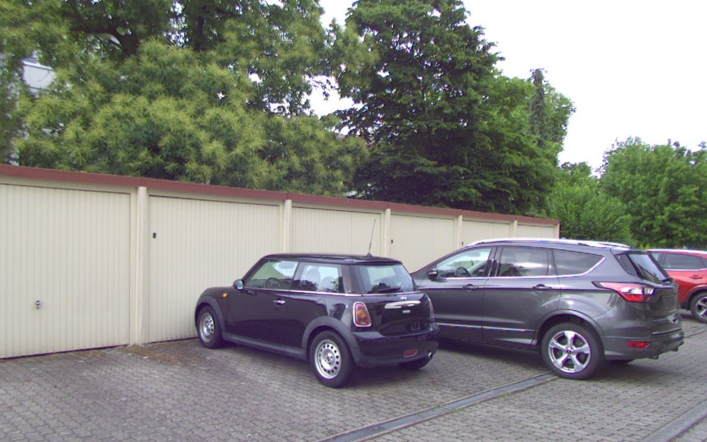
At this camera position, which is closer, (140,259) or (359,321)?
(359,321)

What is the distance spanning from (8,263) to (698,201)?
48.5 meters

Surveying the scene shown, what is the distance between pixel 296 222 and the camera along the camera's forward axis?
10122 millimetres

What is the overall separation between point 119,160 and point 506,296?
7.50 metres

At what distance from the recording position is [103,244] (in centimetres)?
734

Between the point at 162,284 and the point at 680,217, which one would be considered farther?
the point at 680,217

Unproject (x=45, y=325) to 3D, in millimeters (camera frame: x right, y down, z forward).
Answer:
(-4050, 1314, 6708)

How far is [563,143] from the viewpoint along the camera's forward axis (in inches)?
2959

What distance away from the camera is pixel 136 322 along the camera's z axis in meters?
7.61

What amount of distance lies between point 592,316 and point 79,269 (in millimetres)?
6588

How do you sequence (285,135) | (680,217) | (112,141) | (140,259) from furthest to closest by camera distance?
(680,217)
(285,135)
(112,141)
(140,259)

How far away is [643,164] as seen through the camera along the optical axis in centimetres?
4742

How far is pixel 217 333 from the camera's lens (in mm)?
7489

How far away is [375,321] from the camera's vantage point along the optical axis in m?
6.15

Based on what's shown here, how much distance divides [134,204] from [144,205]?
147 millimetres

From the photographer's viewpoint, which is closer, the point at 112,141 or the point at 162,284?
the point at 162,284

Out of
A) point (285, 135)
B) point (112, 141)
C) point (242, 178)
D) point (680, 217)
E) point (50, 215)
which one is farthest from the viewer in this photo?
point (680, 217)

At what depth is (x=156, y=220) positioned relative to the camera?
7985mm

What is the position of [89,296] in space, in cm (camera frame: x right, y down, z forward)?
(-366, 100, 717)

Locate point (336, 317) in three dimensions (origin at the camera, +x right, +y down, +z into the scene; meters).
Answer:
(-0.20, 1.03, 6.08)

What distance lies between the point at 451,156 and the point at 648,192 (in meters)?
29.6

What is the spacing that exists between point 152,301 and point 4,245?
2.21 m

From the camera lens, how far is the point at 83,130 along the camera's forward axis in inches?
430
